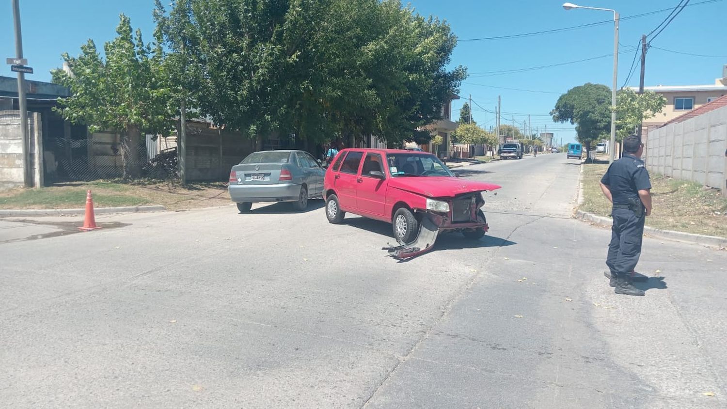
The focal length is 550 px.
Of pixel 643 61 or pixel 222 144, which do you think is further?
pixel 643 61

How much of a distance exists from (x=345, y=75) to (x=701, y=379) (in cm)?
1814

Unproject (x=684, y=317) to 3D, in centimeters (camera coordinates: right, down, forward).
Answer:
(345, 122, 592)

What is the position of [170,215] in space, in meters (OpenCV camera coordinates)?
(-4.99, 0.29, 14.24)

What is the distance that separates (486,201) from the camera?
1686 cm

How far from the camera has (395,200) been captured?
380 inches

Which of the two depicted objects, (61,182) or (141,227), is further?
(61,182)

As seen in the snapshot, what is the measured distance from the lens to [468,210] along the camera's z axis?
928 cm

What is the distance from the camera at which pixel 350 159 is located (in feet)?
38.0

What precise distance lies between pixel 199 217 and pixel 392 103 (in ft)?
48.6

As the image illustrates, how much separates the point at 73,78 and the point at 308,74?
7.69 meters

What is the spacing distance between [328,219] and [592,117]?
4631 cm

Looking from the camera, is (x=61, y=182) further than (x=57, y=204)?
Yes

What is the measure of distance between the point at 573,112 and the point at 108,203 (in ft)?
165

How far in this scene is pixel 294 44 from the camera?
63.1 feet

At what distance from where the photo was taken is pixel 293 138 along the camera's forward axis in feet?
82.9

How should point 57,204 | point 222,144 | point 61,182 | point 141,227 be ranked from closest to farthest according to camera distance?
point 141,227
point 57,204
point 61,182
point 222,144

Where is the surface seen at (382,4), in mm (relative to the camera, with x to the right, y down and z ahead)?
(919, -9622, 26453)

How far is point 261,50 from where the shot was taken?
18.2 metres

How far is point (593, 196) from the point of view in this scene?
62.6ft

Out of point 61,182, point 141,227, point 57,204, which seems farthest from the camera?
point 61,182

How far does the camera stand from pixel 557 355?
4863 millimetres

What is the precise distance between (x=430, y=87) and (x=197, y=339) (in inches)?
1111
